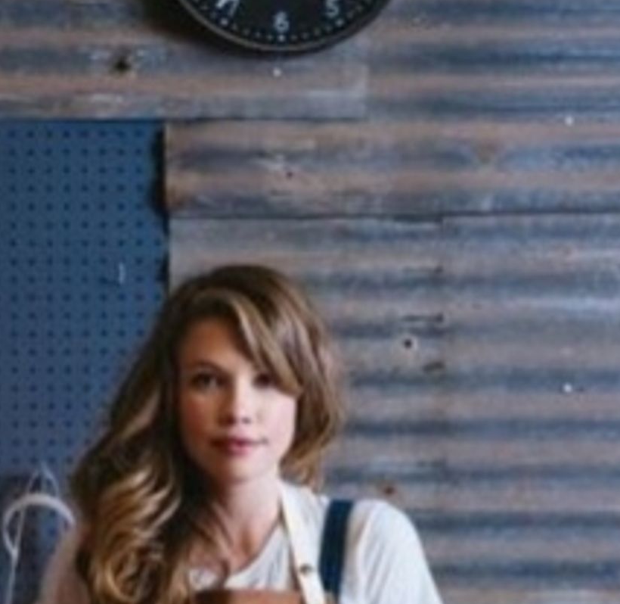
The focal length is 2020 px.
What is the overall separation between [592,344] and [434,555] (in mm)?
504

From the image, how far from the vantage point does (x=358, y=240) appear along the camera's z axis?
153 inches

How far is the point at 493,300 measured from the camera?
3.89 metres

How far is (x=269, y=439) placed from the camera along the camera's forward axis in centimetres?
264

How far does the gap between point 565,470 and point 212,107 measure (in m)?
0.96

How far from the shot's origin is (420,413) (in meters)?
3.88

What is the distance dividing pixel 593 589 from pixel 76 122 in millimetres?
1322

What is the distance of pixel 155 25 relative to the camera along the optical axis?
12.6ft

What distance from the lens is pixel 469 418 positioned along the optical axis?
3.88m

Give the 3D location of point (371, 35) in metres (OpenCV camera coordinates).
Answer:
(0.12, -0.50, 3.89)

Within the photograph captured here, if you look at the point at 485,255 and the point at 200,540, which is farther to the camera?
the point at 485,255

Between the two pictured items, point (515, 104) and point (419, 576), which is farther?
point (515, 104)

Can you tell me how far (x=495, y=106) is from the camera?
12.8 ft

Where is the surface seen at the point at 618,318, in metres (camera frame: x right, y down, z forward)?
(0.59, 0.03, 3.91)

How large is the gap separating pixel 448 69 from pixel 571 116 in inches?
10.0

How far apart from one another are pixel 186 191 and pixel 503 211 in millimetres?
607

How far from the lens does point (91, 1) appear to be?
3834mm

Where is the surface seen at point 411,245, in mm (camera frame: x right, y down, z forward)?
(193, -106, 3889)

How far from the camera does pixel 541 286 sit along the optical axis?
3905 mm

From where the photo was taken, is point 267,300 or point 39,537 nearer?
point 267,300

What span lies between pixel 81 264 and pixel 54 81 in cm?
34
